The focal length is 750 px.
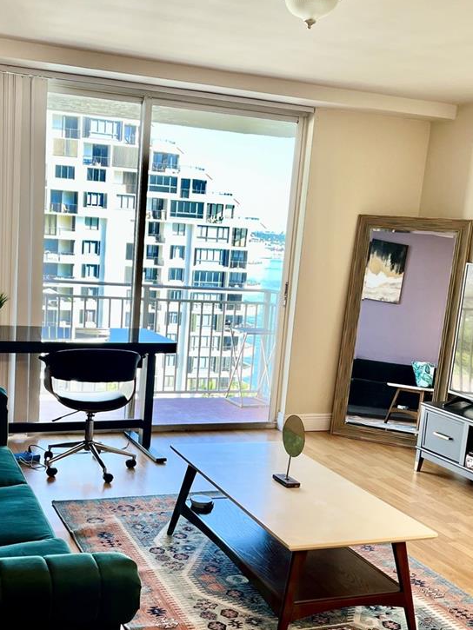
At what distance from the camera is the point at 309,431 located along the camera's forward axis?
6128 millimetres

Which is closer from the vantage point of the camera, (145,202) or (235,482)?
(235,482)

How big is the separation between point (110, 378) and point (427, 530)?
7.13 ft

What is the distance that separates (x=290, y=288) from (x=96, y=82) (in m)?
2.10

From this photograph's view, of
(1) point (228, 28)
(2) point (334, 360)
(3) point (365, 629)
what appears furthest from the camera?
(2) point (334, 360)

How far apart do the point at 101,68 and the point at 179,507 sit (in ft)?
9.16

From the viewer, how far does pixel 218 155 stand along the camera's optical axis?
561cm

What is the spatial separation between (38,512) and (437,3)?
8.75 ft

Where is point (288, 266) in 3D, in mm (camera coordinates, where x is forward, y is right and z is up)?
(5963, 396, 372)

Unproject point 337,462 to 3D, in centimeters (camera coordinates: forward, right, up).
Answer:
(532, 71, -105)

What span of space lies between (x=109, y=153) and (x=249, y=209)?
3.78 feet

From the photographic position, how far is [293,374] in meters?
5.99

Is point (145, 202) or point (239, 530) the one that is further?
point (145, 202)

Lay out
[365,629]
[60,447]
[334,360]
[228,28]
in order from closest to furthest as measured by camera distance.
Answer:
[365,629]
[228,28]
[60,447]
[334,360]

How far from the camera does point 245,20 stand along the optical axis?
3.81 metres

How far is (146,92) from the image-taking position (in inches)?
207

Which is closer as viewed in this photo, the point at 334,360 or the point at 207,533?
the point at 207,533

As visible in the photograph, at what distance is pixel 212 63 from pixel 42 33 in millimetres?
1086

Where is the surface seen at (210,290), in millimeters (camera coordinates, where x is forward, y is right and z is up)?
(5788, -200, 182)

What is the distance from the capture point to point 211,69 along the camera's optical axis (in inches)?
199

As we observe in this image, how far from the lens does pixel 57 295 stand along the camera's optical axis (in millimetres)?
5253

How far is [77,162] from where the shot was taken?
16.9 feet

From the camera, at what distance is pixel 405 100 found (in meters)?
5.69
